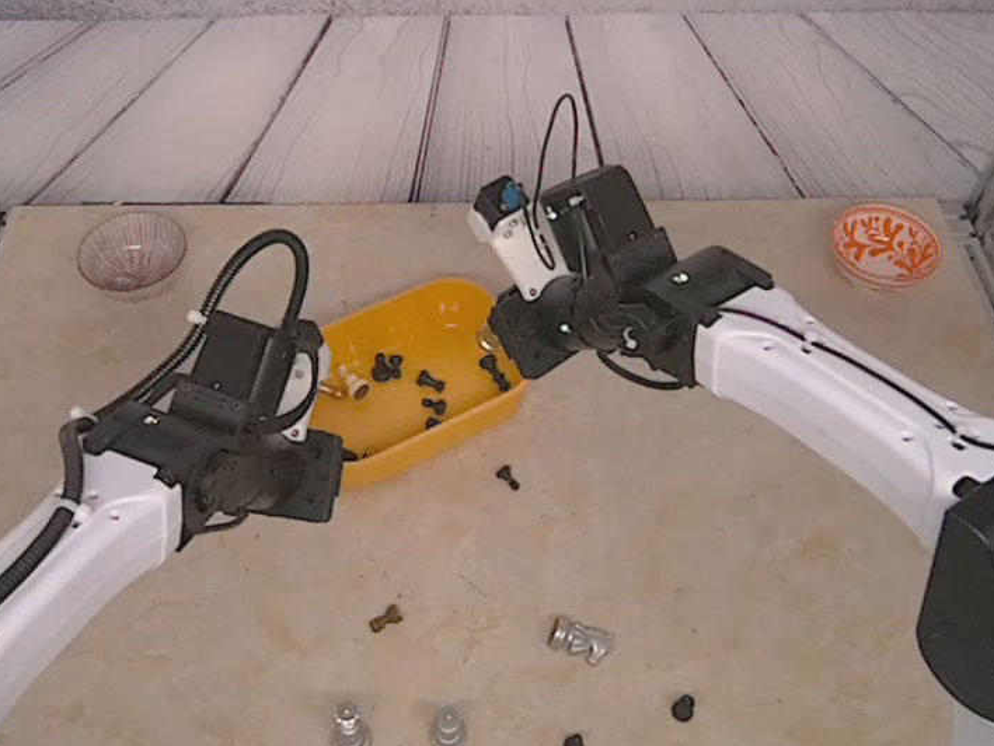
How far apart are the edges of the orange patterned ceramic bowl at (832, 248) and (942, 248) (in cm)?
11.3
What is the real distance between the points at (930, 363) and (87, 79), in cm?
93.5
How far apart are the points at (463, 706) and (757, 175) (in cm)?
70.2
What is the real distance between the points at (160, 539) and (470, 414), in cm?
44.6
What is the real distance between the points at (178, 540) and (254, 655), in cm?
34.4
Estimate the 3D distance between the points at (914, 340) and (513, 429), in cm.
44.4
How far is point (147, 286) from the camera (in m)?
1.112
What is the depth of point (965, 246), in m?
1.231
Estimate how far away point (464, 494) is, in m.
1.003
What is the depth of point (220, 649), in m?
0.905
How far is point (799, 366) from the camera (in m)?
0.587
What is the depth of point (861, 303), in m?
1.119
